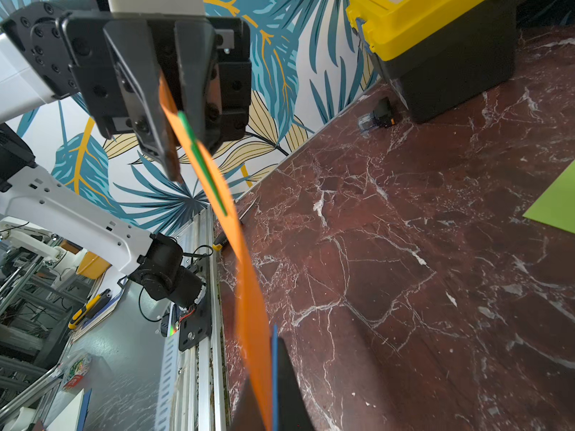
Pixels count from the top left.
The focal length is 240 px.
Q1. Okay, the spot at [541, 211] versus the spot at [135, 27]: which one's closer to the camera?
A1. the spot at [135, 27]

Q2. What's the straight distance from the spot at [529, 177] over to the spot at [465, 226]?
A2. 8.6 centimeters

Q3. Is the camera closer to the spot at [182, 274] than to the spot at [465, 226]? True or false?
A3. false

Q4. What's the distance to the spot at [529, 177] from the camera position?
A4. 30.0 centimeters

Q5. Let me know the depth of the spot at [300, 360].
A5. 31.1 centimeters

